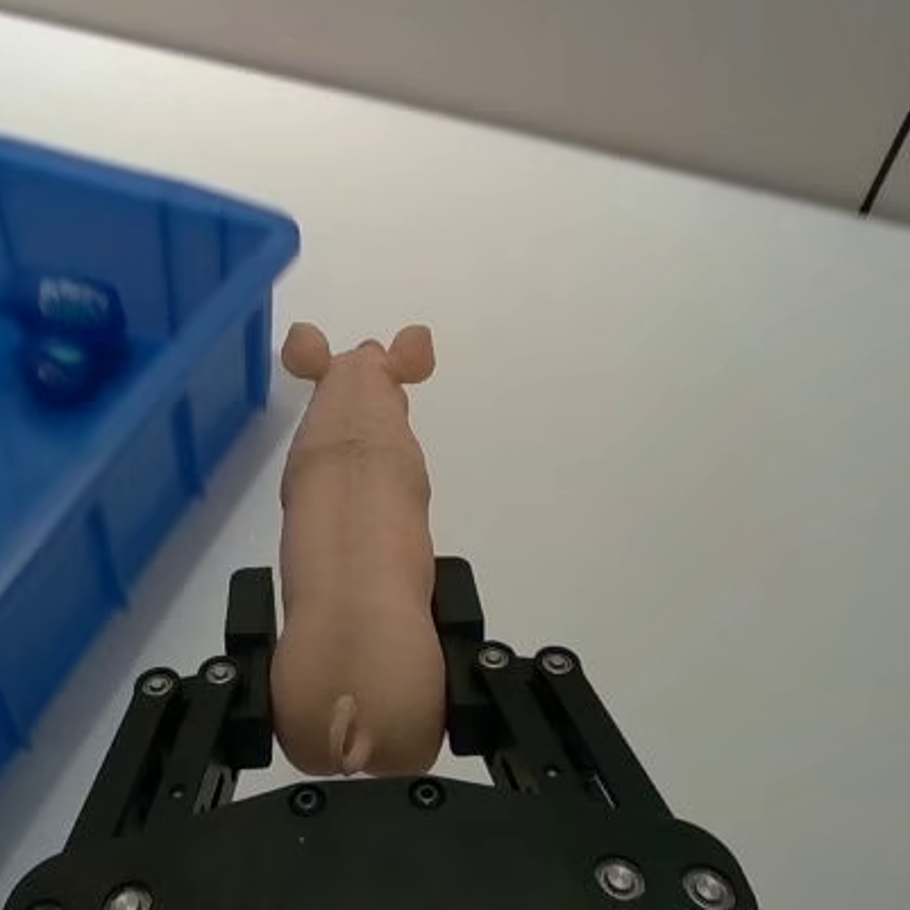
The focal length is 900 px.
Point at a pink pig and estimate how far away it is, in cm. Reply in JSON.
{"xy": [357, 684], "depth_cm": 14.0}
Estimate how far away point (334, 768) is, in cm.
13.7
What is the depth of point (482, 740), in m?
0.142
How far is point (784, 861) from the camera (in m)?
0.222
